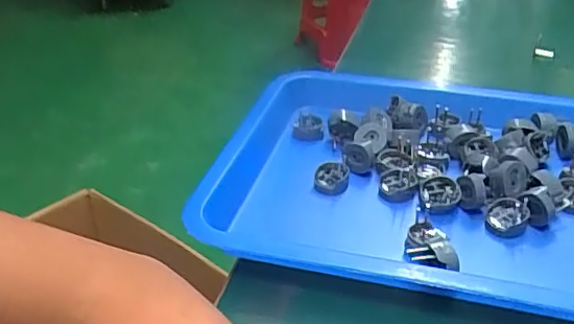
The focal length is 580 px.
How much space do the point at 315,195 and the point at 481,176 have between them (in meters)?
0.123

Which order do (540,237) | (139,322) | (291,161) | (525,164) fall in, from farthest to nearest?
1. (291,161)
2. (525,164)
3. (540,237)
4. (139,322)

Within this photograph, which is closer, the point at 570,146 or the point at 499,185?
the point at 499,185

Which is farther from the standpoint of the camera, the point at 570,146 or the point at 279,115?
the point at 279,115

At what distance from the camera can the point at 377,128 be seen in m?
0.487

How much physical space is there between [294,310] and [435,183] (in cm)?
15.1

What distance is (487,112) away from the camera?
0.510 metres

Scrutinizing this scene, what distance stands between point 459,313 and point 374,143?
17.3 cm

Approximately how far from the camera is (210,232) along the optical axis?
37.3cm

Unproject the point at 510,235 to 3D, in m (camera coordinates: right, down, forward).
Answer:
(0.155, 0.051, 0.403)

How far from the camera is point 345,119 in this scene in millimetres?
503

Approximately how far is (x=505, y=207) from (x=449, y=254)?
7.8 centimetres

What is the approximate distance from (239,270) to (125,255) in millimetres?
93

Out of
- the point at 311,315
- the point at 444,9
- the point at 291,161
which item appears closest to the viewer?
the point at 311,315

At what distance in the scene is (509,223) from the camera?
0.407 m

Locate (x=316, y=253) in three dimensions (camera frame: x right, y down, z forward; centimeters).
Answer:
(1.8, 5.5, 35.2)

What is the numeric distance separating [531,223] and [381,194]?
108 millimetres

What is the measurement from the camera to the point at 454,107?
0.529 m

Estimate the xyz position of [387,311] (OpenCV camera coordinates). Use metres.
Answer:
(0.062, 0.091, 0.356)

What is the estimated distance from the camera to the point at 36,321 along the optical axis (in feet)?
0.865

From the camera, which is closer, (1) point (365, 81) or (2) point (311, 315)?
(2) point (311, 315)

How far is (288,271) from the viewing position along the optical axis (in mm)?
383

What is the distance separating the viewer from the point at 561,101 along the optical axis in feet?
1.662
